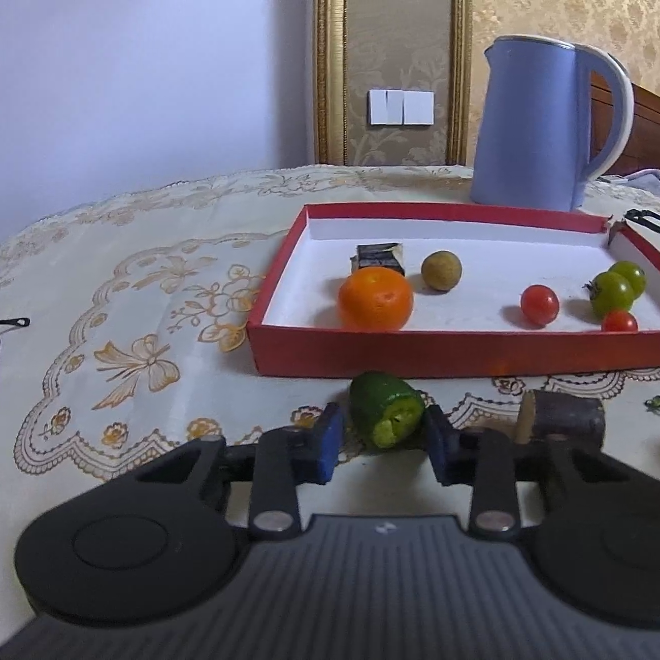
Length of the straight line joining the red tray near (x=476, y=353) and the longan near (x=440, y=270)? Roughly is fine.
86 millimetres
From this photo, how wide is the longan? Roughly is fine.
29 millimetres
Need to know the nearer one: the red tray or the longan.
the red tray
